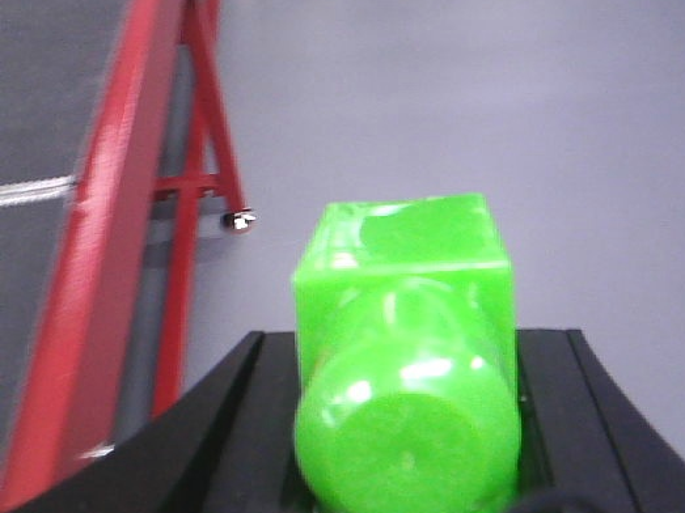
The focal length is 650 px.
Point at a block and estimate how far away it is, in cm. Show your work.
Pixel: (404, 284)
Edges: (299, 363), (516, 363)
Span in the image = 516 - 299 = 217 px
Real span ≈ 3.3 cm
Distance from the camera = focal length · real span / span in the image = 650 · 3.3 / 217 = 9.9 cm
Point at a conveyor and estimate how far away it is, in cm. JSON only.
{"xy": [53, 35], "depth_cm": 76.3}
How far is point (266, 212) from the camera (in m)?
1.616
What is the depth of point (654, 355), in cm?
133.7
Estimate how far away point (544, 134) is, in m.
1.829
